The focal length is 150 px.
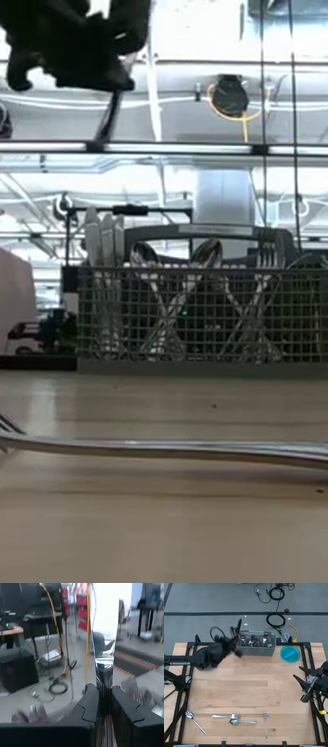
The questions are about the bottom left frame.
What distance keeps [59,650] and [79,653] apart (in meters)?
0.523

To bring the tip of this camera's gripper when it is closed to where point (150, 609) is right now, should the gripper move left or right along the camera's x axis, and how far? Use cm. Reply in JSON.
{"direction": "right", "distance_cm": 176.8}

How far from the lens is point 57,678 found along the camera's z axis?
2484mm

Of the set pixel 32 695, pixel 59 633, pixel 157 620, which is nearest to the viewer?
pixel 32 695

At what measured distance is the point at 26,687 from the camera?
2.307m

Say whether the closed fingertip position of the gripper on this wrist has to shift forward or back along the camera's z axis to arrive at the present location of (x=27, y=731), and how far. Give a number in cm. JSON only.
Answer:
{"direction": "back", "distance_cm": 7.3}

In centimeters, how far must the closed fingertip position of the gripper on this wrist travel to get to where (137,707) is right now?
4.0

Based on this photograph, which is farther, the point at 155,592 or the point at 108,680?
the point at 155,592

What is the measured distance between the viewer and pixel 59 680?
8.039 feet

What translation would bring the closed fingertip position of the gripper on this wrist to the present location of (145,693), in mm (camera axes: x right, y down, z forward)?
(143, 51, 254)

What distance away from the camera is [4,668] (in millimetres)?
2053

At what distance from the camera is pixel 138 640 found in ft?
13.397

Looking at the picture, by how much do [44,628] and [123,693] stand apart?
2.850 m

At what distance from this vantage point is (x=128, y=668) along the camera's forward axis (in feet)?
8.621

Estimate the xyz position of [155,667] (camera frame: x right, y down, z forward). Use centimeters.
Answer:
(133.0, 4.6, 258.0)

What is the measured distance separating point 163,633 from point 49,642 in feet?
10.230

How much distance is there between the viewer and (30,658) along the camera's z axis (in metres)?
2.199

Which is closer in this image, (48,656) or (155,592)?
(48,656)

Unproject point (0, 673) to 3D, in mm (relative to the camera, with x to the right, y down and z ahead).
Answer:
(-1118, 117, 2125)

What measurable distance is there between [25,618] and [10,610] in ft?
0.908

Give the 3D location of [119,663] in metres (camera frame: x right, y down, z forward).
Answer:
(0.727, -0.031, 2.834)

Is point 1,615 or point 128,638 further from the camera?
point 128,638

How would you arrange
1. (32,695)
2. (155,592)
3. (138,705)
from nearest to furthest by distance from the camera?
(138,705), (32,695), (155,592)

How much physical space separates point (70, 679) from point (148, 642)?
8.473ft

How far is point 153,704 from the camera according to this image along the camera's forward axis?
0.352m

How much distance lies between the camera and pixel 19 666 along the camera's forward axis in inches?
84.83

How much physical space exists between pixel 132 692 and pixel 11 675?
2.093 meters
